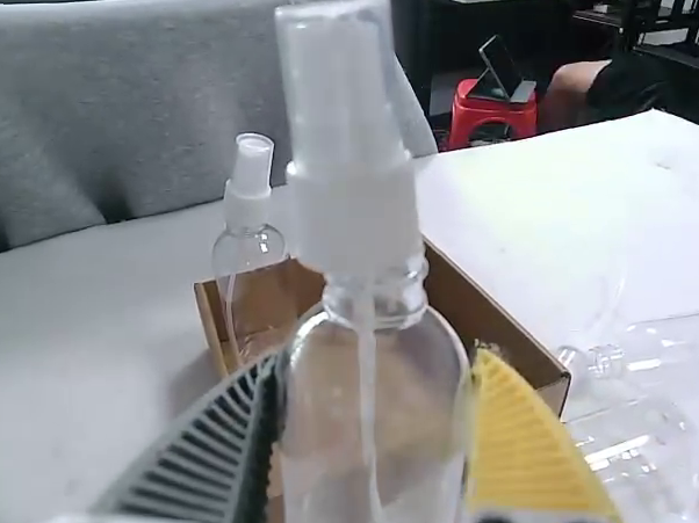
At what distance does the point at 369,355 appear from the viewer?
0.101m

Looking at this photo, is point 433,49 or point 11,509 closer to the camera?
point 11,509

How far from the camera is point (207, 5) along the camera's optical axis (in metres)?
0.384

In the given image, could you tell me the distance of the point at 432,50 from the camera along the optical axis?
1.920 meters

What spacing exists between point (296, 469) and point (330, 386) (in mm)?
23

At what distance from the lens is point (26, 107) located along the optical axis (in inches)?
14.95

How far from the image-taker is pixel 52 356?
364 millimetres

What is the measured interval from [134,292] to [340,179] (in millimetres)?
379

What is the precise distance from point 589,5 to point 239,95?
171.3 cm

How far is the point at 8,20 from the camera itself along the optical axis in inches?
13.31

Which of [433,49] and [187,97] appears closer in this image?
[187,97]

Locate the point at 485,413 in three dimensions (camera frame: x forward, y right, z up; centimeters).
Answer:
(10.2, 2.6, -2.9)

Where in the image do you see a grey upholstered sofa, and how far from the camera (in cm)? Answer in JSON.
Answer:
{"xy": [114, 104], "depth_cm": 40.2}

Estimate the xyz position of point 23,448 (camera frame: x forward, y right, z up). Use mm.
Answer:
(301, -186, -107)

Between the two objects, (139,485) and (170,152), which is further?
(170,152)

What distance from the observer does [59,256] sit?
474mm

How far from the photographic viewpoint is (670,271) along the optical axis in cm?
40.1

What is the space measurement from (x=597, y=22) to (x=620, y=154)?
135.9cm
